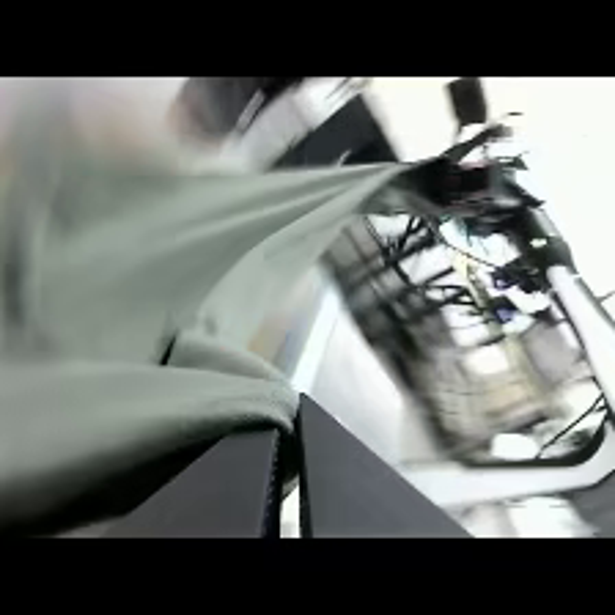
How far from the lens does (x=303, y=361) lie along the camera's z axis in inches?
40.92

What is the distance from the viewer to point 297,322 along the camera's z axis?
3.577 feet

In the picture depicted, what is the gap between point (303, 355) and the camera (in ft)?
3.438

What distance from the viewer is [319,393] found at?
3.387ft

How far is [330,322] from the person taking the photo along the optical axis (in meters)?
1.210

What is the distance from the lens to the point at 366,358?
1294mm

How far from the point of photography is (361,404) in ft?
3.776

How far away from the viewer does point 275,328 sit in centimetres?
101.5

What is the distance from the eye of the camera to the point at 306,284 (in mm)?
1202
